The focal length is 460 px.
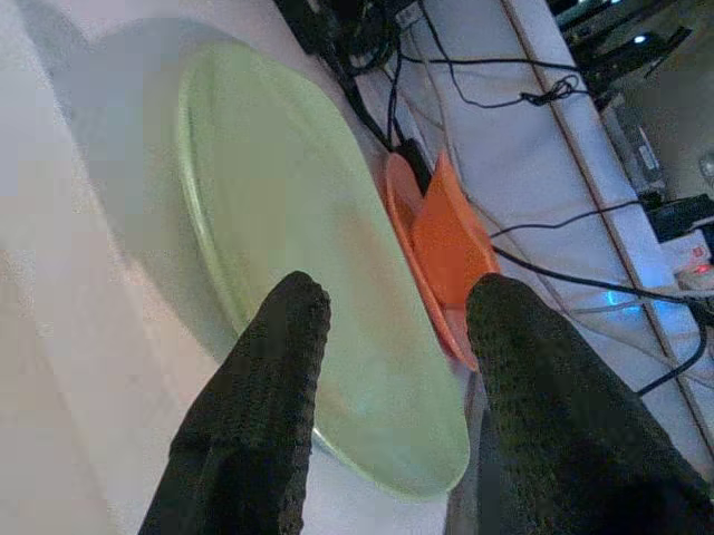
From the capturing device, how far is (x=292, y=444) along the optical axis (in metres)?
0.063

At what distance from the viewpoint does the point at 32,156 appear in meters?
0.120

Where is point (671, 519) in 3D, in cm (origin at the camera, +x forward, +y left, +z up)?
(5.0, -3.4, -2.8)

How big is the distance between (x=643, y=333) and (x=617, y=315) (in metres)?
0.036

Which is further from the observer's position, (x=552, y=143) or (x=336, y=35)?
(x=552, y=143)

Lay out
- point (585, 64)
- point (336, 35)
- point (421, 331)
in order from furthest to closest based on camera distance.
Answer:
point (585, 64) > point (336, 35) > point (421, 331)

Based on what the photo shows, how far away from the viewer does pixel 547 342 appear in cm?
7.1

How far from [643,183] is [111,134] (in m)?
0.537

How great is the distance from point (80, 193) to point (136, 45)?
71 millimetres

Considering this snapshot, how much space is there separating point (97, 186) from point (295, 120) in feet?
0.505

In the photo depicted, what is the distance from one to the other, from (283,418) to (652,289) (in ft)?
1.909

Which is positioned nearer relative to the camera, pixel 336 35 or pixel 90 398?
pixel 90 398

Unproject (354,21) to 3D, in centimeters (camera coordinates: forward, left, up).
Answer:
(42.0, 1.0, 23.6)

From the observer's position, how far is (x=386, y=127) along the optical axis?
1.715 feet

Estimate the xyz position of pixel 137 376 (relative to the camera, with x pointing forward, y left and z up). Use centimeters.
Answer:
(11.9, 6.1, -2.8)

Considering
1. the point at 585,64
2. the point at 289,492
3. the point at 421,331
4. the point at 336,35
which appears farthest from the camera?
the point at 585,64

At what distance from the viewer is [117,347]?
0.120 metres

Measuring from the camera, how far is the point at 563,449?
0.197 feet

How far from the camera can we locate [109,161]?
0.129m

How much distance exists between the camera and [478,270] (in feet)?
1.183

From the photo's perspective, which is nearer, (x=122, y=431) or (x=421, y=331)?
(x=122, y=431)

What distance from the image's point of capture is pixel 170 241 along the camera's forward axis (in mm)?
138

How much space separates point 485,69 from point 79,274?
56.7cm
